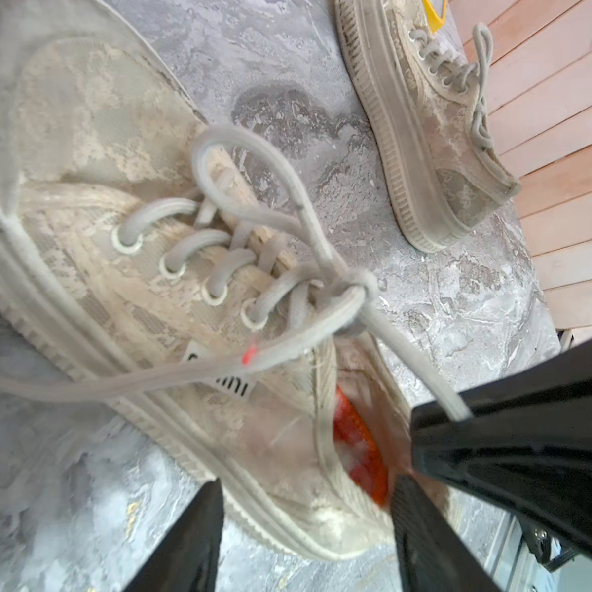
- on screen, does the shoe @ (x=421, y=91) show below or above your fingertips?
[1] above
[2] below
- 1
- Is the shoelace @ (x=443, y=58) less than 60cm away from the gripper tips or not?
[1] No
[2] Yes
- 2
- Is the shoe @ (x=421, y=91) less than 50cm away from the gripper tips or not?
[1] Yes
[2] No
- 1
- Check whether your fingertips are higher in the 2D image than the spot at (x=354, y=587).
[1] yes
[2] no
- 1
